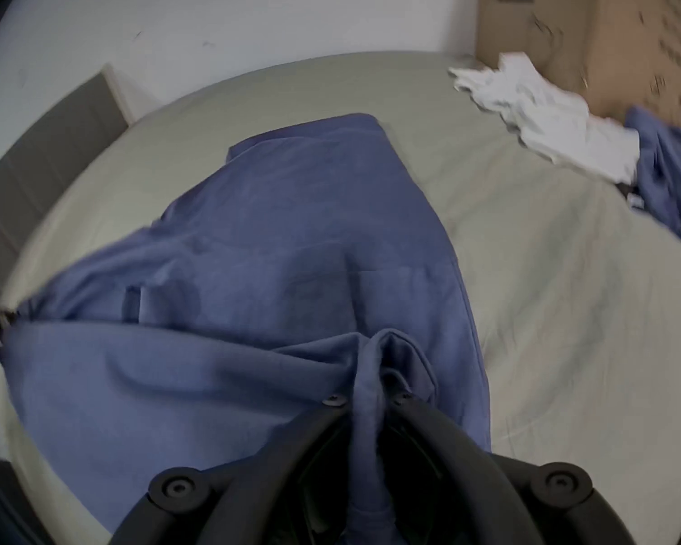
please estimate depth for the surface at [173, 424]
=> 10.4cm.
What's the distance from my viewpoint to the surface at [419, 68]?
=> 41.5cm.
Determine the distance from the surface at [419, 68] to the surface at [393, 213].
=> 49.0cm.
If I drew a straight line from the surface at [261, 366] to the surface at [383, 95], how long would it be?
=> 36.7cm.
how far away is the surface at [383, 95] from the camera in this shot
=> 30.7cm.
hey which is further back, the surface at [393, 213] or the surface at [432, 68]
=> The surface at [432, 68].
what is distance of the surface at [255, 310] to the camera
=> 13.5cm.
